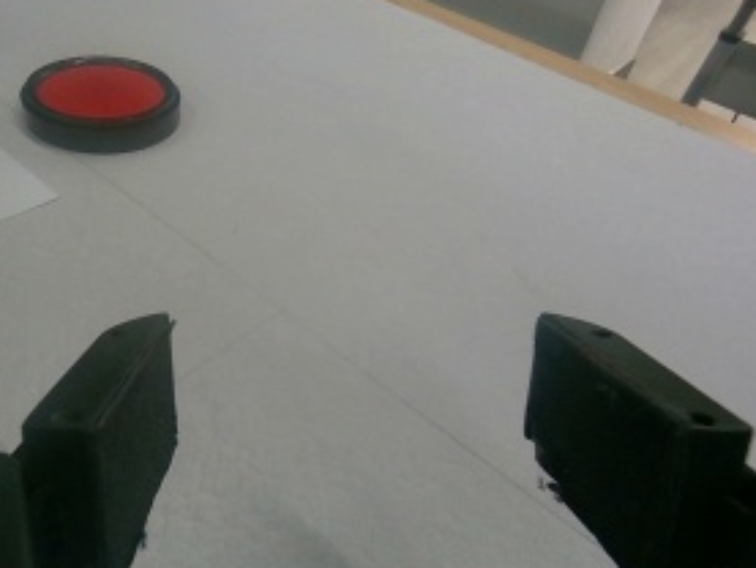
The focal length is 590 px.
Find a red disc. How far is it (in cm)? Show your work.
Pixel: (88, 91)
Opposite edges: (36, 91), (165, 91)
Size in pixels = 165 - 36 = 129 px
Actual size ≈ 5.5 cm
Distance from the camera = focal length * actual size / size in pixels = 590 * 5.5 / 129 = 25.2 cm
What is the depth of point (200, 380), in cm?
17.6
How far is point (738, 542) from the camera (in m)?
0.066
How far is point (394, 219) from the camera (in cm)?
24.5
